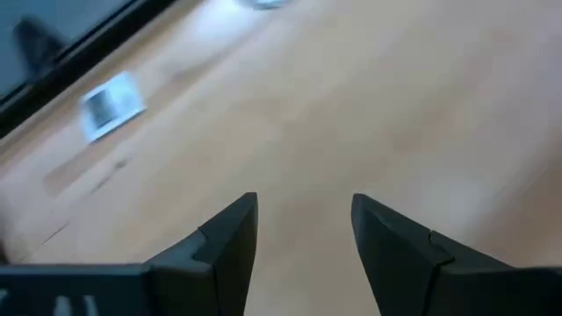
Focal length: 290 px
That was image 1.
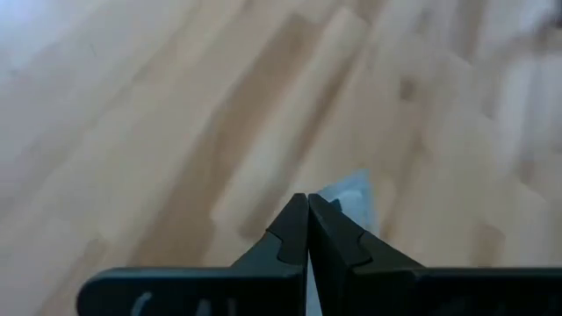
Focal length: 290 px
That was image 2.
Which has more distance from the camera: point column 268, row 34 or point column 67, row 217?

Of point column 67, row 217 and point column 268, row 34, the camera is farther from point column 268, row 34.

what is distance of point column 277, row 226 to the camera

Point column 277, row 226 is at a depth of 7.7 cm.

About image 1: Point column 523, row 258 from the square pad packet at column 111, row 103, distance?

The distance separating point column 523, row 258 and the square pad packet at column 111, row 103 is roughly 34.0 cm.

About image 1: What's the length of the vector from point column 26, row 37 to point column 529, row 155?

In the real scene, point column 26, row 37 and point column 529, row 155 are separated by 43.3 cm, point to point.

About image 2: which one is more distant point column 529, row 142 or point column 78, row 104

Of point column 529, row 142 and point column 78, row 104, the camera is farther from point column 529, row 142.

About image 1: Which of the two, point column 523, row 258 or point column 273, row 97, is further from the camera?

Of point column 523, row 258 and point column 273, row 97, the one sitting further away is point column 273, row 97.

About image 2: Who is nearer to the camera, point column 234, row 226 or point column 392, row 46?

Between point column 234, row 226 and point column 392, row 46, the lens is nearest to point column 234, row 226.

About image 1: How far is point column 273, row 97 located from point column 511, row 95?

The distance from point column 273, row 97 to point column 511, row 95 is 17.6 cm.

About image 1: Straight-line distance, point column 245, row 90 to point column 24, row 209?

As the crow flies, point column 245, row 90 to point column 24, row 209 is 21.9 cm.

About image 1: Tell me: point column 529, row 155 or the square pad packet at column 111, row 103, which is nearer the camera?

Of point column 529, row 155 and the square pad packet at column 111, row 103, the lower depth value goes to point column 529, row 155.

